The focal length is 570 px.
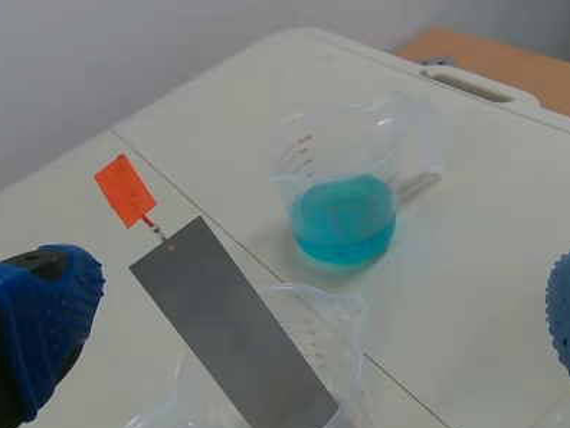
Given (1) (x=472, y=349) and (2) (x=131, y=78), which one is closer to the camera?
(1) (x=472, y=349)

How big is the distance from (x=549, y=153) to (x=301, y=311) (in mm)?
269

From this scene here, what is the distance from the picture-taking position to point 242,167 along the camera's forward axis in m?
0.532

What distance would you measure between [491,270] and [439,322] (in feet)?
0.179

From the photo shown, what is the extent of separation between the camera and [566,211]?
400mm

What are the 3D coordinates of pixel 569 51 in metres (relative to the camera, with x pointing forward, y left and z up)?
(1.271, -0.623, 0.356)

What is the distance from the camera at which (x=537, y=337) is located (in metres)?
0.333

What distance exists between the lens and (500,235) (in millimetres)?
398

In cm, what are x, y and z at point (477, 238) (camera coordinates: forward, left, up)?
(40.2, -13.6, -1.8)

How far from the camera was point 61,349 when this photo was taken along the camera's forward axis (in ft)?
0.334

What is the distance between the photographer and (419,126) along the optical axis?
413 millimetres

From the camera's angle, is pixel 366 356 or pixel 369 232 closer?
pixel 366 356

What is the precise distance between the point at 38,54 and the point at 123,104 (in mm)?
126

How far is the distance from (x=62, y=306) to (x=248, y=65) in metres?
0.607

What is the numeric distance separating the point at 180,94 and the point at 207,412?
0.463 metres

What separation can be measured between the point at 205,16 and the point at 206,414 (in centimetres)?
63.0

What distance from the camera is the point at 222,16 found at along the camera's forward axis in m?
0.797

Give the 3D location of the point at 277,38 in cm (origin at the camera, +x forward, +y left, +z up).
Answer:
(71.0, 1.0, 21.5)

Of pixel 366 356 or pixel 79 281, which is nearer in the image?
pixel 79 281

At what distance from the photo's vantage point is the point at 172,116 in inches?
24.94

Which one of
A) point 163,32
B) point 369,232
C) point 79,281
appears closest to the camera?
point 79,281

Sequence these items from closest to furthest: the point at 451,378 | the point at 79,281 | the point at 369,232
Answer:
1. the point at 79,281
2. the point at 451,378
3. the point at 369,232

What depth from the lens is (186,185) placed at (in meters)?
0.531
